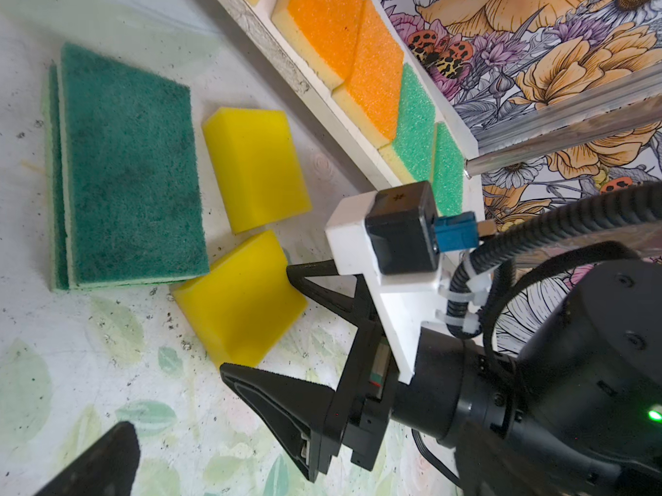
(1) If something struck the dark green sponge at <134, 230> on its left as seen in the photo, would the dark green sponge at <134, 230> move toward the middle or the edge of the frame?
Solution: the middle
(2) Suppose the orange sponge at <367, 96> and the yellow foam sponge at <241, 306> swapped spots. In the image, which side of the yellow foam sponge at <241, 306> would the orange sponge at <367, 96> then be on: left or right?
Solution: left
(3) If the image were flipped vertically, which would be further left, the orange sponge at <367, 96> or the yellow foam sponge at <241, 306>?
Solution: the yellow foam sponge
(4) If the photo were rotated 90 degrees clockwise, which would be further left: the orange sponge at <367, 96> or the dark green sponge at <134, 230>?
Solution: the dark green sponge
(5) Imagine arms parked at each side of the frame. Which arm, left or right, would need to stretch less to reach the dark green sponge at <134, 230>?
Solution: left
